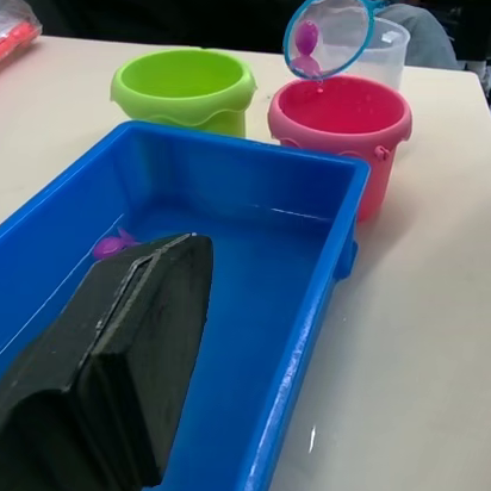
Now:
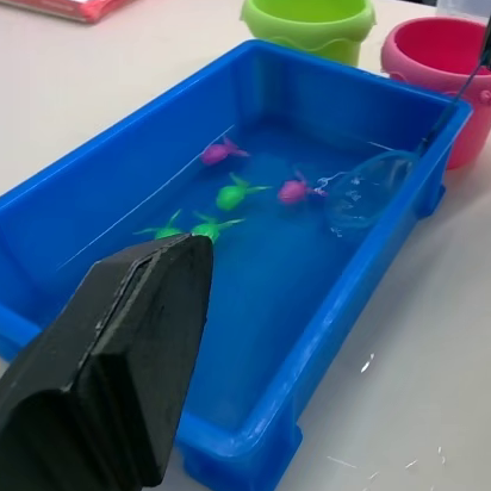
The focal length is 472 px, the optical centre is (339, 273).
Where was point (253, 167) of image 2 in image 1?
hidden
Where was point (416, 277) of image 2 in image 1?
[346, 342]
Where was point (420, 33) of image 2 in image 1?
[304, 97]
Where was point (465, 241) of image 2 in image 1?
[386, 294]
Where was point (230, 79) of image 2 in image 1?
[111, 167]
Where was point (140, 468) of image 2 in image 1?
on the gripper
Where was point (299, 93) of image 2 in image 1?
[190, 171]
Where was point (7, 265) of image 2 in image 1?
out of view
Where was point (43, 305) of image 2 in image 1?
out of view
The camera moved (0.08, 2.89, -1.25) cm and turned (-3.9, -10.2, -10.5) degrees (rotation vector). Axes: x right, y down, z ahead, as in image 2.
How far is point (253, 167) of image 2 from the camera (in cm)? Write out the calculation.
Match in image 1: hidden, so can't triangulate
Depth by eye ≈ 38.3 cm
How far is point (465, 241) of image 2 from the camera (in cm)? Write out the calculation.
Match in image 1: (386, 294)
Lens distortion: small
Corrected for the turn = (386, 294) rotated by (3.9, 10.2, 10.5) degrees = (471, 278)
Disparity in y = 278 − 241 = 37 px
Pixels from centre = 278 − 273 = 5 px
Depth = (focal length × move down − pixels from centre × move ahead) ÷ disparity = (472 × 2.89 − 5 × (-1.25)) ÷ 37 = (1364.08 − (-6.25)) ÷ 37 = 1370.33 ÷ 37 = 37.0 cm
